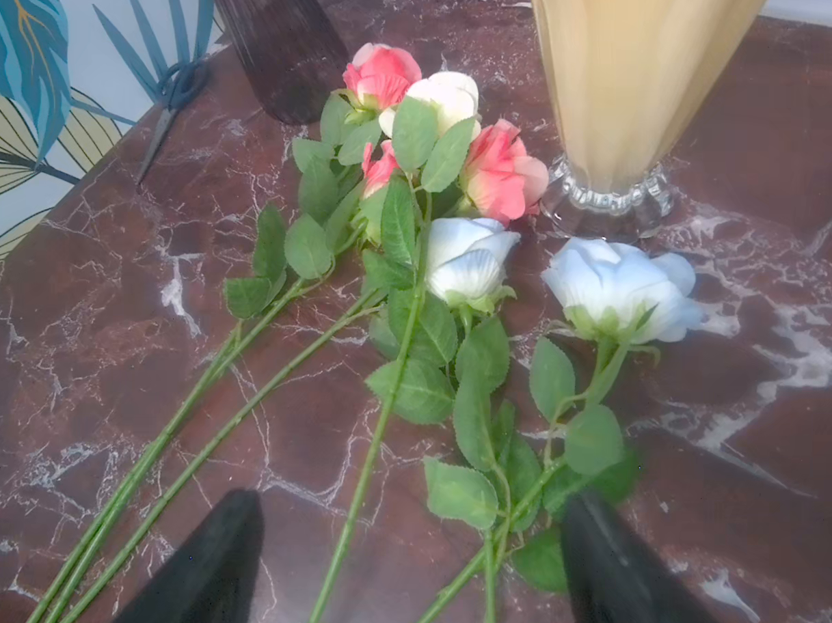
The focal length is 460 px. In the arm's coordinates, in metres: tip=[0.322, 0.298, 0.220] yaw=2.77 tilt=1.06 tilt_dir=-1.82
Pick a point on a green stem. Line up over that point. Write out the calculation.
Green stem: at (421, 291)
Going straight down, the gripper lands at: (488, 553)
Offset right in the image: about -0.029 m
Offset up in the image: about 0.137 m
Image right, in the arm's axes = (cos(yaw), sin(yaw)) = (cos(2.77), sin(2.77)) = (-0.932, 0.363)
Image up, in the arm's axes = (-sin(yaw), cos(yaw)) = (-0.363, -0.932)
Move = offset right * image right + offset up * image up = -0.029 * (-0.932, 0.363) + 0.137 * (-0.363, -0.932) = (-0.023, -0.138) m
Target = tip + move = (0.322, 0.298) + (-0.023, -0.138) = (0.299, 0.160) m
Length of the move = sqrt((-0.023)^2 + (-0.138)^2) = 0.140 m
Lined up before moving (within 0.02 m)? 0.140 >= 0.02, so no
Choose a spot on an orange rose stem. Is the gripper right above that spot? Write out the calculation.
Orange rose stem: at (361, 308)
Going straight down, the gripper lands at: (488, 553)
Offset right in the image: about -0.085 m
Offset up in the image: about 0.152 m
Image right, in the arm's axes = (cos(yaw), sin(yaw)) = (cos(2.77), sin(2.77)) = (-0.932, 0.363)
Image up, in the arm's axes = (-sin(yaw), cos(yaw)) = (-0.363, -0.932)
Move = offset right * image right + offset up * image up = -0.085 * (-0.932, 0.363) + 0.152 * (-0.363, -0.932) = (0.024, -0.173) m
Target = tip + move = (0.322, 0.298) + (0.024, -0.173) = (0.346, 0.125) m
Length of the move = sqrt(0.024^2 + (-0.173)^2) = 0.175 m
Lined up (within 0.02 m)? 0.175 >= 0.02, so no
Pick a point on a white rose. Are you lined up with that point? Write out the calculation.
White rose: at (604, 279)
Going straight down, the gripper lands at: (488, 553)
Offset right in the image: about 0.083 m
Offset up in the image: about 0.126 m
Image right, in the arm's axes = (cos(yaw), sin(yaw)) = (cos(2.77), sin(2.77)) = (-0.932, 0.363)
Image up, in the arm's axes = (-sin(yaw), cos(yaw)) = (-0.363, -0.932)
Move = offset right * image right + offset up * image up = 0.083 * (-0.932, 0.363) + 0.126 * (-0.363, -0.932) = (-0.123, -0.087) m
Target = tip + move = (0.322, 0.298) + (-0.123, -0.087) = (0.199, 0.211) m
Length of the move = sqrt((-0.123)^2 + (-0.087)^2) = 0.151 m
Lined up (within 0.02 m)? 0.151 >= 0.02, so no
